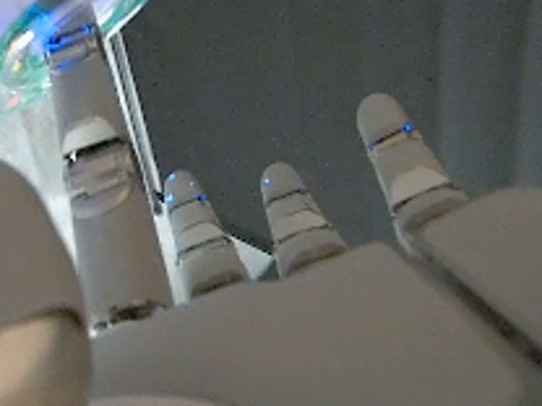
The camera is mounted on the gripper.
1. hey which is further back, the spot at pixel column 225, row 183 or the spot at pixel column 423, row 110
The spot at pixel column 225, row 183
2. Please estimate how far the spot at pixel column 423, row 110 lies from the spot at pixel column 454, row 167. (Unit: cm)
7.7 centimeters
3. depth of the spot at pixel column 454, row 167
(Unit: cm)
78.9 centimeters
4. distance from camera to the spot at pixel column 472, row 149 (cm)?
76.4 centimeters
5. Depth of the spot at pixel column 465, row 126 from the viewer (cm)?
75.3 centimeters
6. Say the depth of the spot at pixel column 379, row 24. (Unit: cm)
74.2 centimeters
